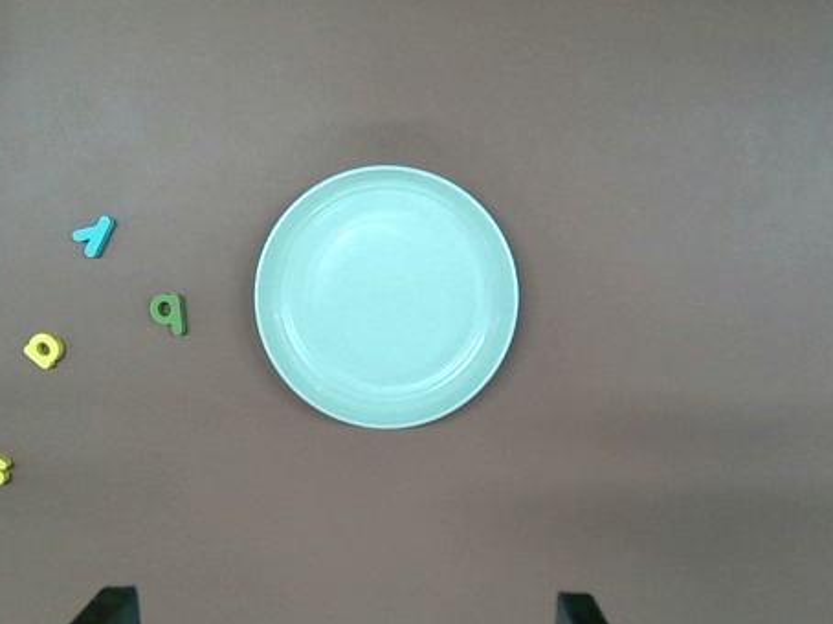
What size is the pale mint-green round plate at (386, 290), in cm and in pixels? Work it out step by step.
Physical span ≈ 20.0 cm
Opposite edges: (255, 297), (518, 297)
Span in the image = 518 - 255 = 263 px
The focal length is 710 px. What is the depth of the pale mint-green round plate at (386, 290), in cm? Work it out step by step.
Depth = focal length × physical span / span in the image = 710 × 20.0 / 263 = 54.0 cm
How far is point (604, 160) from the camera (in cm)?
54.5
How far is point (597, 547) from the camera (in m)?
0.588
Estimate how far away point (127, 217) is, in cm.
55.7
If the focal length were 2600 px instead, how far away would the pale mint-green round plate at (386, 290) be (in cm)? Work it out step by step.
Depth = focal length × physical span / span in the image = 2600 × 20.0 / 263 = 197.7 cm
